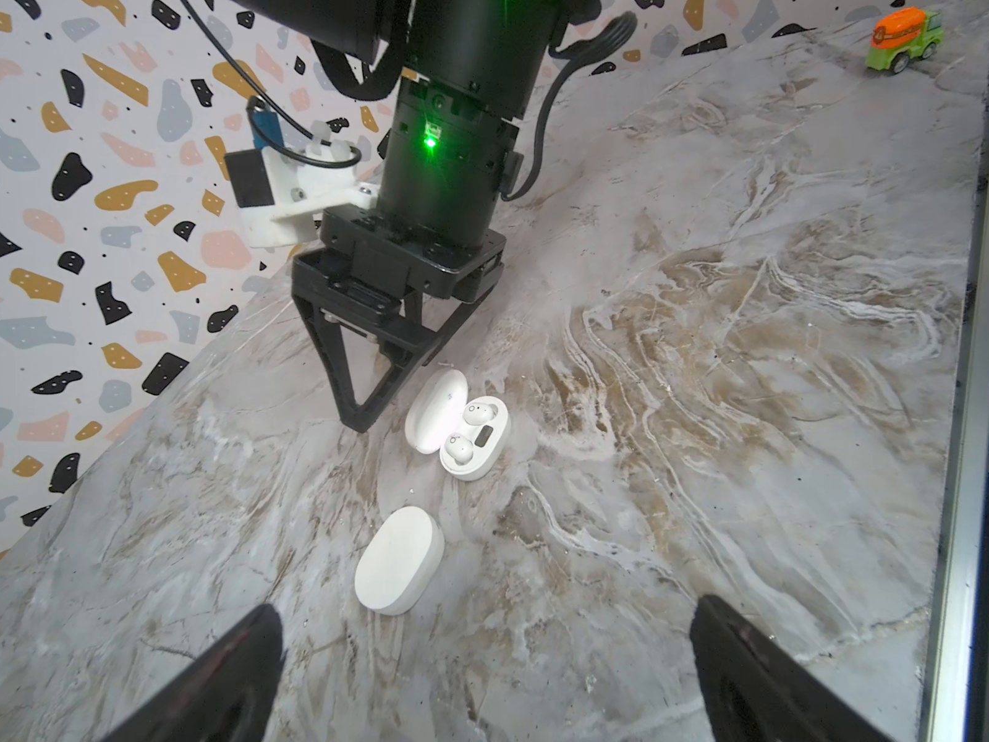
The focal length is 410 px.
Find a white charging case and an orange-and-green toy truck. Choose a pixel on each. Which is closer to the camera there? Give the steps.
White charging case: at (403, 552), depth ≈ 24.7 cm
Orange-and-green toy truck: at (907, 37), depth ≈ 33.8 cm
Compare the depths: 24.7 < 33.8
Answer: white charging case
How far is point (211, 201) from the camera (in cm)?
55.4
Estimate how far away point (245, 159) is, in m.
0.210
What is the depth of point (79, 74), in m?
0.440
